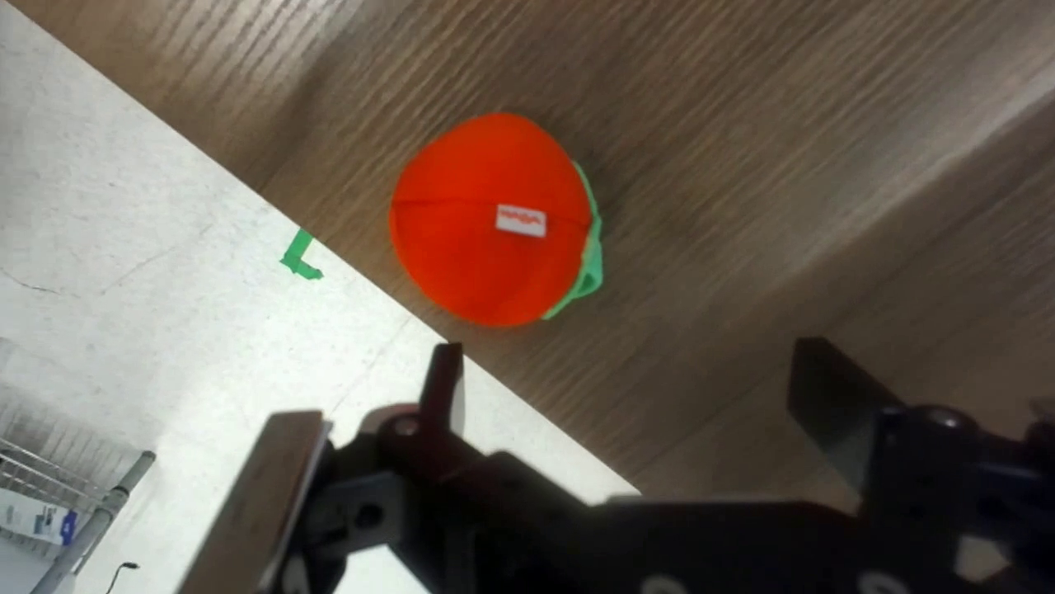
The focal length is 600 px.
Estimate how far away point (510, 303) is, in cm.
14.8
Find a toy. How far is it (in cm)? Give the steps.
Pixel: (491, 223)
Endpoints: (441, 135), (551, 315)
Span in pixels = √((551 − 441)² + (315 − 135)²) = 211 px
Actual span ≈ 5.2 cm
Distance = focal length × actual span / span in pixels = 600 × 5.2 / 211 = 14.8 cm
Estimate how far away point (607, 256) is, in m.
0.190
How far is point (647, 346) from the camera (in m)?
0.203
